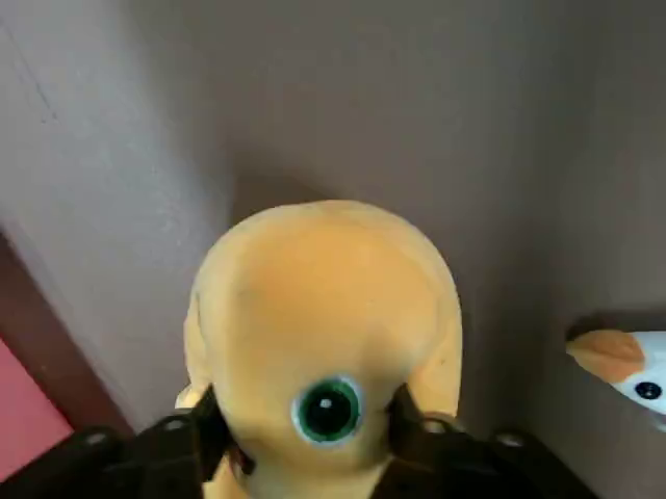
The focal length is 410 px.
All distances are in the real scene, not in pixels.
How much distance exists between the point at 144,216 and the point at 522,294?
7.98 inches

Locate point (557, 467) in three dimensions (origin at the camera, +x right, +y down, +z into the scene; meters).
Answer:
(0.049, 0.047, 0.089)

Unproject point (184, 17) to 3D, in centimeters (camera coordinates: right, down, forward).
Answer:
(-5.6, -8.9, 14.9)

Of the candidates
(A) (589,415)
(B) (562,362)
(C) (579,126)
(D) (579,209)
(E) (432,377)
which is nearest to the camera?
(E) (432,377)

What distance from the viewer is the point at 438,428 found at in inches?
4.04

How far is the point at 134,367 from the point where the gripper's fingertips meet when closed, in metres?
0.14

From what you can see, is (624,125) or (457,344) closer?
(457,344)

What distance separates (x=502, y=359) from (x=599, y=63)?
0.17m

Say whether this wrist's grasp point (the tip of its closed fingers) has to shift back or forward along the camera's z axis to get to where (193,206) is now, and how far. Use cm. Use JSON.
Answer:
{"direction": "forward", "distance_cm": 3.2}

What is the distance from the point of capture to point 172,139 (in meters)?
0.17

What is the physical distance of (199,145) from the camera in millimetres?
174

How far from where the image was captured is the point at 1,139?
16.9 cm

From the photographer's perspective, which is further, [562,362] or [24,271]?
[562,362]

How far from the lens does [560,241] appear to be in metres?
0.21

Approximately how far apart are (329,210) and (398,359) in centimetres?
5.3

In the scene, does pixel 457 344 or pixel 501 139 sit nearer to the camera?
pixel 457 344

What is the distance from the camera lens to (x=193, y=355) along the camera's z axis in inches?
6.47

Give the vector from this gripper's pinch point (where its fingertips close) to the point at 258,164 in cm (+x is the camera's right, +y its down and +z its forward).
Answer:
(-2.6, -9.1, 2.3)

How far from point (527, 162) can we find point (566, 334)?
0.394ft

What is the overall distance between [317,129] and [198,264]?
91 millimetres

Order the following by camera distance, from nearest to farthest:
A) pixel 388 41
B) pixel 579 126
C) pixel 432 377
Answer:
pixel 432 377
pixel 388 41
pixel 579 126

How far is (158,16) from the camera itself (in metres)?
0.15

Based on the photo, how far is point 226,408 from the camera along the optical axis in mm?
118

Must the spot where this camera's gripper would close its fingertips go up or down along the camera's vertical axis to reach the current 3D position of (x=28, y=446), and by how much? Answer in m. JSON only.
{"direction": "down", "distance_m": 0.053}

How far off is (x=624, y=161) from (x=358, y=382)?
16.6 cm

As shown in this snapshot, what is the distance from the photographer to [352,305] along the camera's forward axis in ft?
0.39

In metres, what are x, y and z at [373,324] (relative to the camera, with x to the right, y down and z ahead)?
(0.012, 0.021, 0.122)
